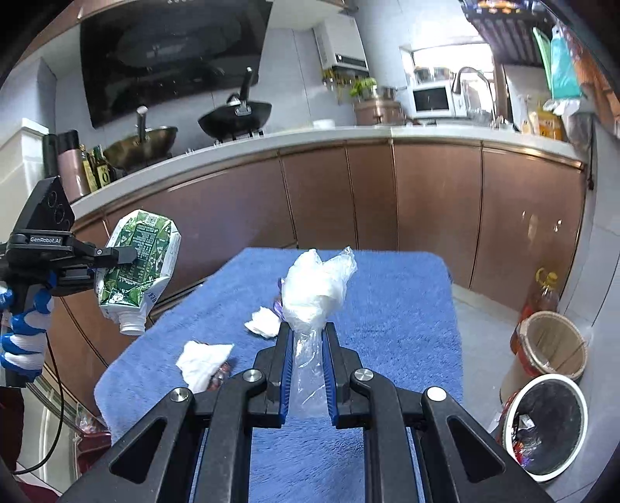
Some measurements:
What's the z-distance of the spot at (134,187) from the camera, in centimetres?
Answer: 48.9 cm
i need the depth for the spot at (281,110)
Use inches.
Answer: 46.0 in
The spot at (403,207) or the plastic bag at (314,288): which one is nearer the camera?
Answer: the plastic bag at (314,288)
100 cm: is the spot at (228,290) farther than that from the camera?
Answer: no
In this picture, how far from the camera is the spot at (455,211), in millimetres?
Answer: 852 mm
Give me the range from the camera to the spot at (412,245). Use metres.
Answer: 1.144 m
